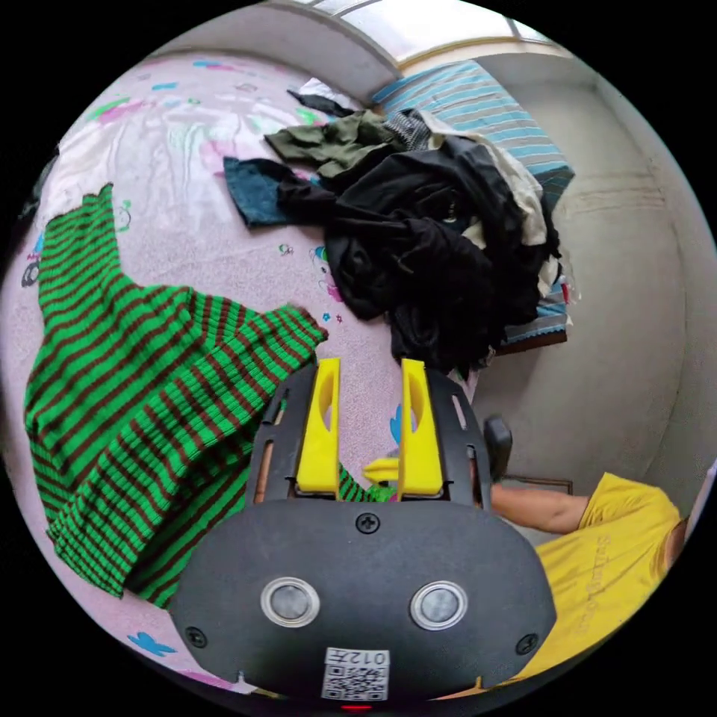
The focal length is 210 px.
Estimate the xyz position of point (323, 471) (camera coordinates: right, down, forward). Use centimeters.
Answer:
(-1.3, 3.7, 6.6)

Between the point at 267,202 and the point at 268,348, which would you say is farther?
the point at 267,202

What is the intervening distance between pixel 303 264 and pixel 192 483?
0.36m

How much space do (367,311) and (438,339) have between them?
19.7 centimetres

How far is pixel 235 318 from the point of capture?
8.73 inches

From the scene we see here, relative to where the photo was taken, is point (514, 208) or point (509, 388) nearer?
point (514, 208)

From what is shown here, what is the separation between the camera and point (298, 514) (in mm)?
47

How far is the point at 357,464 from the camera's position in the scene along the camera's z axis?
34.8cm

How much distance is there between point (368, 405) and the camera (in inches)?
15.60

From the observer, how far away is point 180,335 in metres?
0.17

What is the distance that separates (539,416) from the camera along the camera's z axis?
2020mm

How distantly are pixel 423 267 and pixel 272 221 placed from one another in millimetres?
302

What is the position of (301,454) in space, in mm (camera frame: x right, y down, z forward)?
(-22, 33, 71)

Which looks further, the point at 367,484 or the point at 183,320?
the point at 367,484

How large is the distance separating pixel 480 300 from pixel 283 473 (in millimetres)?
560

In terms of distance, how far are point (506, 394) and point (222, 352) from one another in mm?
2736

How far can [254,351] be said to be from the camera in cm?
21.3

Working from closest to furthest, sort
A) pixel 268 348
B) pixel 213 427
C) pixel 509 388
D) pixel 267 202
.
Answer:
pixel 213 427 < pixel 268 348 < pixel 267 202 < pixel 509 388

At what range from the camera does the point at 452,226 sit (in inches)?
16.38

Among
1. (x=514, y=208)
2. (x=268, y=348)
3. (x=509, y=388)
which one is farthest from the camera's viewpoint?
(x=509, y=388)

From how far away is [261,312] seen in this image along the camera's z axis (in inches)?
10.61

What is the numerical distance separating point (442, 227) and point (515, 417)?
9.002ft

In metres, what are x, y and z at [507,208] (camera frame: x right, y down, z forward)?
(0.419, -0.450, 0.417)
